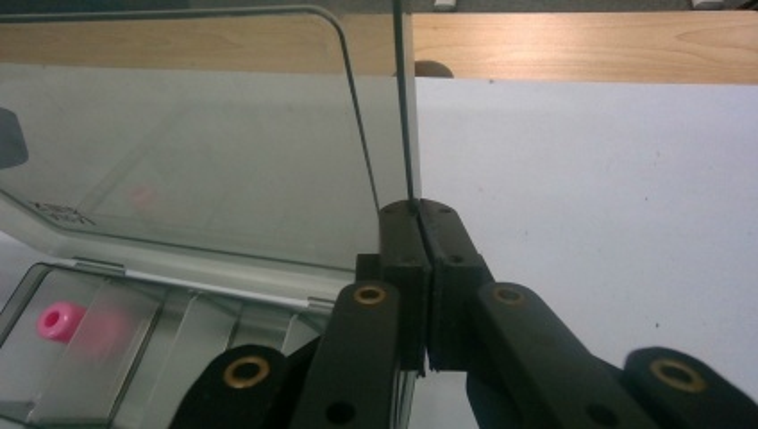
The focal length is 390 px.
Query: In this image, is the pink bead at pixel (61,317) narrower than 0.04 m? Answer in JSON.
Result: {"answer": true}
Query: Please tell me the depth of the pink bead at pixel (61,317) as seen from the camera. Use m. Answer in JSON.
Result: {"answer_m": 0.180}
